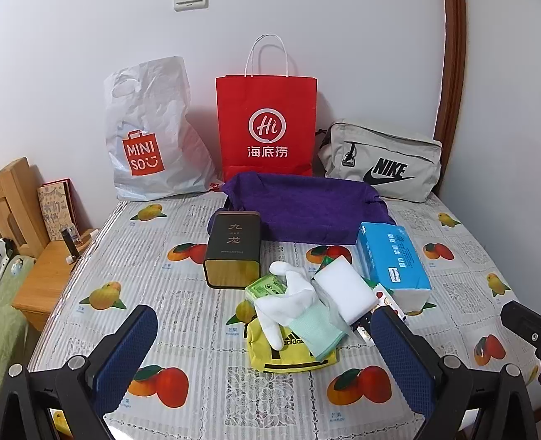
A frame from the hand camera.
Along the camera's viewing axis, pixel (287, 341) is 28 centimeters out.
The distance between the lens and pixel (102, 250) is 43 centimeters.
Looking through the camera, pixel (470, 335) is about 28 centimeters away.
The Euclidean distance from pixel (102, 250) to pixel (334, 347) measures 45 centimeters.
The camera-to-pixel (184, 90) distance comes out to 46 centimeters.
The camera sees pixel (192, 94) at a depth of 61 centimeters.
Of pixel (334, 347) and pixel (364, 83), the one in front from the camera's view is pixel (334, 347).
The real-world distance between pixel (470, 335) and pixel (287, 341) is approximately 30 centimeters.
